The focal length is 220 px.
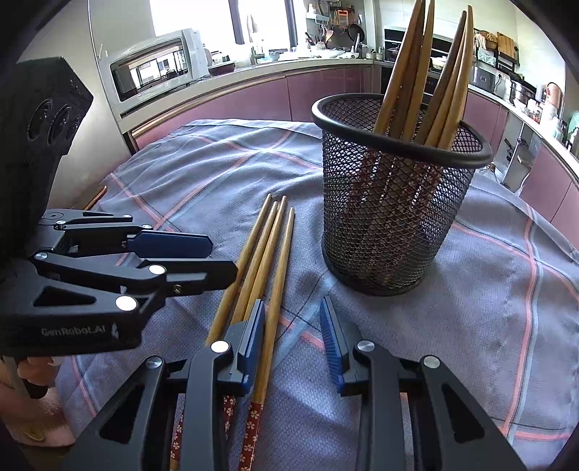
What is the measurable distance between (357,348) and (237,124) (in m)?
0.378

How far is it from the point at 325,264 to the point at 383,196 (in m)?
0.074

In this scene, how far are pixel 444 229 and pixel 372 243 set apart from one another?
40 millimetres

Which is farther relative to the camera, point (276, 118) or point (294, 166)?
point (276, 118)

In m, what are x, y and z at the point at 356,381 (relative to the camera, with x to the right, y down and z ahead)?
(0.023, 0.046, 0.066)

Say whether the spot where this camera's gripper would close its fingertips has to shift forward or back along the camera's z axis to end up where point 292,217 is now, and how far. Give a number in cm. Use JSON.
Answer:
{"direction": "forward", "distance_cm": 4.5}

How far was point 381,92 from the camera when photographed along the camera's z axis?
1593 millimetres

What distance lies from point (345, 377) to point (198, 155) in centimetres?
31.3

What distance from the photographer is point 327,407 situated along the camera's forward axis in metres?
0.090

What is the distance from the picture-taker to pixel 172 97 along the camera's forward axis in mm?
463

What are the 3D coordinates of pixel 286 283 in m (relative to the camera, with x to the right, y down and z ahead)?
(-0.003, 0.020, 0.139)

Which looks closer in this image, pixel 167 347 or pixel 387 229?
pixel 387 229

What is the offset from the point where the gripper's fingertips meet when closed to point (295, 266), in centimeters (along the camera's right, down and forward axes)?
(0.2, -2.6, 1.7)

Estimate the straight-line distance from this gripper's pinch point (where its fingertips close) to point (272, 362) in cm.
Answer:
3.3

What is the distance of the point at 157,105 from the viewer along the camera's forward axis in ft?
1.442

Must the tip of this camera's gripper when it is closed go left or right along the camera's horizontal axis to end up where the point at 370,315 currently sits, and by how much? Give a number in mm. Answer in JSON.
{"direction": "right", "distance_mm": 45}

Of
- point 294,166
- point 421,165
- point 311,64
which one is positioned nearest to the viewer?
point 421,165

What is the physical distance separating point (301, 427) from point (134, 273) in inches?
4.12

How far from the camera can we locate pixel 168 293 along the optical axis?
8.8 cm

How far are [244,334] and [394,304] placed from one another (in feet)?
0.295

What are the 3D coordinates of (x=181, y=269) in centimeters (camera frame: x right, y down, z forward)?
(-5.4, 0.9, 10.0)

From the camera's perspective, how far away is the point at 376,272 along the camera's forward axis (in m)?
0.117

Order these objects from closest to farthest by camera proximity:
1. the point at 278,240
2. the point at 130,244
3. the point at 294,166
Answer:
the point at 130,244
the point at 278,240
the point at 294,166

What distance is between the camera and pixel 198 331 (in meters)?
0.124

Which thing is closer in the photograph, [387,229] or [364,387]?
[364,387]

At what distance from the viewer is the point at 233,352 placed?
0.078 m

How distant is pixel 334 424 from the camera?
0.083 metres
